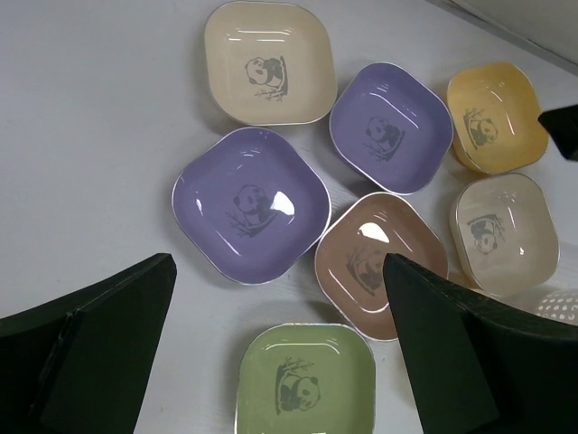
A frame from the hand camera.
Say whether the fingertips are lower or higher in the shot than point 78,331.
Higher.
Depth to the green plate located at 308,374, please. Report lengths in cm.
Approx. 38.2 centimeters.
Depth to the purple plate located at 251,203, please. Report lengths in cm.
Approx. 39.0 centimeters.
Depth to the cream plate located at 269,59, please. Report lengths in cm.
Approx. 41.7 centimeters.
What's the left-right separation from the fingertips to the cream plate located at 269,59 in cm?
Left 1.9 centimeters.
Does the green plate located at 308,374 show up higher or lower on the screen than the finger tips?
Lower.
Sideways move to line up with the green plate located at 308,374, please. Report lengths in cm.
Right 2.4 centimeters.
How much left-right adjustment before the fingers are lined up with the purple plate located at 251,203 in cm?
Left 3.8 centimeters.
